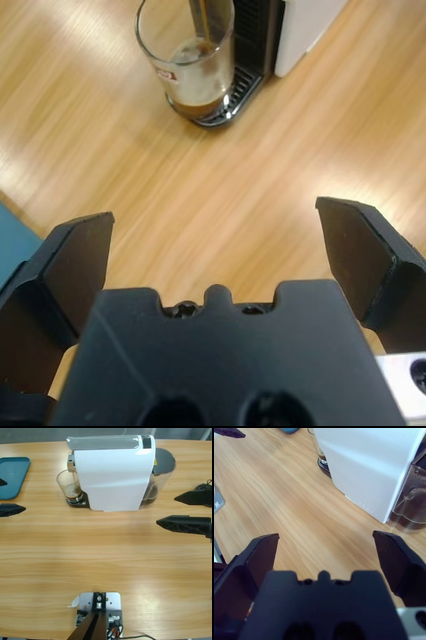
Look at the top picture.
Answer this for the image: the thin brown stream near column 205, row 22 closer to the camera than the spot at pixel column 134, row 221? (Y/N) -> Y
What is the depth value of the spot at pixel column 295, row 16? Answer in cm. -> The depth is 21.3 centimetres.
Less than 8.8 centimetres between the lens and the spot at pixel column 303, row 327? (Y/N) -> Y
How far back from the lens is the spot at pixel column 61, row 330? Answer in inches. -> Maybe 3.2 inches.
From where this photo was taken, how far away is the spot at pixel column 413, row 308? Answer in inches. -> Its depth is about 2.8 inches.
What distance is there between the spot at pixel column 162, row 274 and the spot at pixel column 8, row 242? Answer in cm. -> Just about 18.4 centimetres.
